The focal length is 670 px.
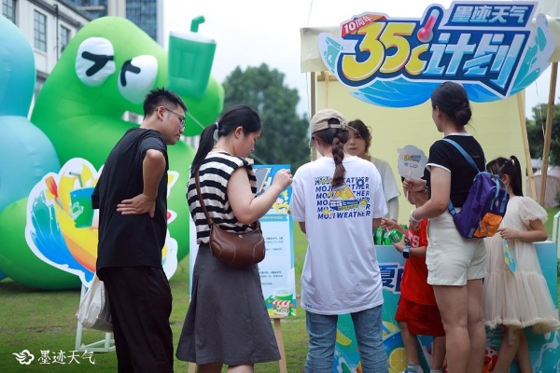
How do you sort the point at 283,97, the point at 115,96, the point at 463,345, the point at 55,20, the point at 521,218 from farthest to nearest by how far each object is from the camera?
the point at 283,97
the point at 55,20
the point at 115,96
the point at 521,218
the point at 463,345

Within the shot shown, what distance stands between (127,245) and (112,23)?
19.6ft

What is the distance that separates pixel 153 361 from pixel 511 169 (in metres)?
2.15

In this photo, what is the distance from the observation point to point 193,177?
2656mm

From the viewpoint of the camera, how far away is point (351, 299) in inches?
112

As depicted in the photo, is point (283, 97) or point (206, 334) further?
point (283, 97)

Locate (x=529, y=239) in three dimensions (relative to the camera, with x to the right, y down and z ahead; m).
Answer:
(1.35, 0.28, 3.62)

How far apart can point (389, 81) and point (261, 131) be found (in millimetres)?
1354

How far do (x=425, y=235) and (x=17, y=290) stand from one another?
19.7 feet

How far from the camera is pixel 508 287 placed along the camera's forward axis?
3.65m

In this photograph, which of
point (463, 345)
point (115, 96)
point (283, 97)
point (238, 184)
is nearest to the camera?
point (238, 184)

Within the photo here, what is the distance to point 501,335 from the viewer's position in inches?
150

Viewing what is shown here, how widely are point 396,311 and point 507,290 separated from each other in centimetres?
62

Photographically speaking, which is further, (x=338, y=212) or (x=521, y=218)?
(x=521, y=218)

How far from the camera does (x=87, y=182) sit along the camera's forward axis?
186 inches

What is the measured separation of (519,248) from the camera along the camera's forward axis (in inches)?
145

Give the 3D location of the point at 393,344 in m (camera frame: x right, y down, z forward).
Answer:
(0.65, 0.91, 3.85)

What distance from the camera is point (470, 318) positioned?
10.3 ft

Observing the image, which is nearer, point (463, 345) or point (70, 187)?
point (463, 345)

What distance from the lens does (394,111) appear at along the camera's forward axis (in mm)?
6184

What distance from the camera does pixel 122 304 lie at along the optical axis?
290 cm

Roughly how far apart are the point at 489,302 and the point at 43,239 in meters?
3.16

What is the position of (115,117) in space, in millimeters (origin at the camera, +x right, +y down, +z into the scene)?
(-2051, -854, 8344)
